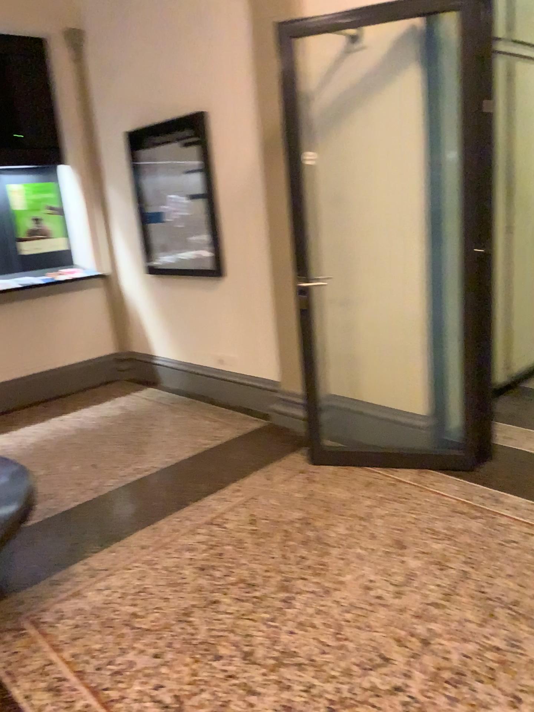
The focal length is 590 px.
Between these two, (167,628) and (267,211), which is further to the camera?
(267,211)

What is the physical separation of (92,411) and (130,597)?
8.05 feet

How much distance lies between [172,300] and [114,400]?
943 mm

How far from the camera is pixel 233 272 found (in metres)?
4.16

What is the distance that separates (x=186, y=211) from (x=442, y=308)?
6.93ft

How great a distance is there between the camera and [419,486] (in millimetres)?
2969

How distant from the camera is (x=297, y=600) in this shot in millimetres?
2207

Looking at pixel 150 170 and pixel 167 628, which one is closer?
pixel 167 628

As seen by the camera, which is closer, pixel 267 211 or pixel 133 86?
pixel 267 211

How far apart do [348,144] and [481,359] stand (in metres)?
1.36

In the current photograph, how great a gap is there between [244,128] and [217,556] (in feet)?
8.54

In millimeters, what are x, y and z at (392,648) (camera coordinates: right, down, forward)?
(415, 984, 1940)

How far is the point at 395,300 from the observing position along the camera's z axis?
10.7ft

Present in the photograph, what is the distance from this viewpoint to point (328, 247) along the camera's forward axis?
351 centimetres

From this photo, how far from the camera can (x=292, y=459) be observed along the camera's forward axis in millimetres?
3441

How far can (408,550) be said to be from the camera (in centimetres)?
245

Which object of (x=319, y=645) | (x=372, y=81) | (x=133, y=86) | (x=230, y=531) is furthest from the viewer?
(x=133, y=86)

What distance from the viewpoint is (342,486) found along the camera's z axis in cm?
304

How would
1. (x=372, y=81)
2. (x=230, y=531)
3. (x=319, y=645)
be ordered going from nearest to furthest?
(x=319, y=645) → (x=230, y=531) → (x=372, y=81)

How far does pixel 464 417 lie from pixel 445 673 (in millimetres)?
1512

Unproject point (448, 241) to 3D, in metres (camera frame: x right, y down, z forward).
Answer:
(0.90, -0.53, 2.93)

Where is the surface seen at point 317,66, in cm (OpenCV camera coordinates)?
(28, -155, 326)

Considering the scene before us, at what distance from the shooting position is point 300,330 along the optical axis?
10.3ft
